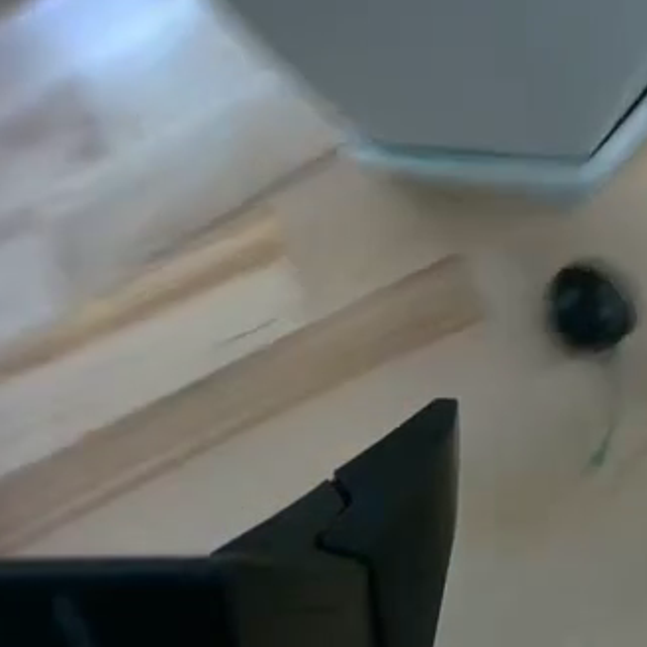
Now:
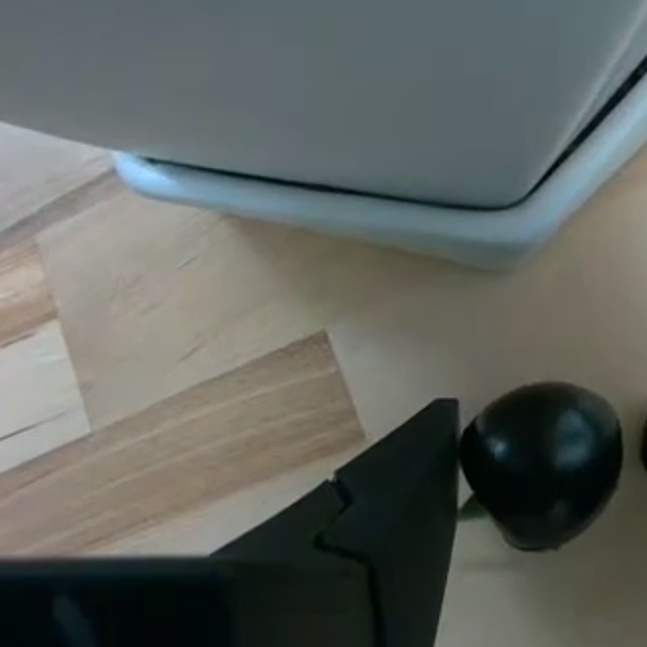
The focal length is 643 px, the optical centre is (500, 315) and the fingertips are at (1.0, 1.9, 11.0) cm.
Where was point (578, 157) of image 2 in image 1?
[619, 133]
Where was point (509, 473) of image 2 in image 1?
[567, 319]
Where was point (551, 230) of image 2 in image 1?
[603, 174]
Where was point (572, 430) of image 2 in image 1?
[607, 297]
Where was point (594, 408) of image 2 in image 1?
[620, 286]
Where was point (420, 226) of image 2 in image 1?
[523, 177]
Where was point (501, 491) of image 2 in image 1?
[567, 324]
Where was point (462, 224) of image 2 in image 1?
[549, 174]
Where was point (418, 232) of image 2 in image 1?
[522, 181]
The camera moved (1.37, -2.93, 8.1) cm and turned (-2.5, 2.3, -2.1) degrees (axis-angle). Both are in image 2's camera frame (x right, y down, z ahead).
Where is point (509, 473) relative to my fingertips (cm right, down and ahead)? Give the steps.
In image 1: (567, 319)
Lens distortion: small
Without the rotation = (567, 319) rotated by (2.5, -2.3, 2.1) degrees = (541, 293)
Disparity in y = 293 - 473 = -180 px
Pixels from centre = 293 - 315 = -22 px
Depth = (focal length * move down - pixels from centre * move ahead) / disparity = (643 * (-2.93) - (-22) * 8.1) / (-180) = (-1883.99 - (-178.2)) / (-180) = -1705.79 / (-180) = 9.5 cm
Right of the camera = (x - centre x) * depth / focal length = (509 - 500) * 9.5 / 643 = 0.1 cm
Down from the camera = (y - centre y) * depth / focal length = (473 - 315) * 9.5 / 643 = 2.3 cm
From the fingertips = (right, down, depth) - fingertips = (0.1, 2.3, 9.5) - (1.0, 1.9, 11.0) = (-0.9, 0.4, -1.5) cm
Between the fingers? yes
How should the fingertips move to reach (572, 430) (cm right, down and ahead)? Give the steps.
In image 1: (607, 297)
Lens distortion: small
Without the rotation = (607, 297) rotated by (2.5, -2.3, 2.1) degrees = (582, 273)
Disparity in y = 273 - 430 = -157 px
Pixels from centre = 273 - 315 = -42 px
Depth = (focal length * move down - pixels from centre * move ahead) / disparity = (643 * (-2.93) - (-42) * 8.1) / (-157) = (-1883.99 - (-340.2)) / (-157) = -1543.79 / (-157) = 9.8 cm
Right of the camera = (x - centre x) * depth / focal length = (572 - 500) * 9.8 / 643 = 1.1 cm
Down from the camera = (y - centre y) * depth / focal length = (430 - 315) * 9.8 / 643 = 1.8 cm
From the fingertips = (right, down, depth) - fingertips = (1.1, 1.8, 9.8) - (1.0, 1.9, 11.0) = (0.1, -0.1, -1.2) cm
Between the fingers? yes
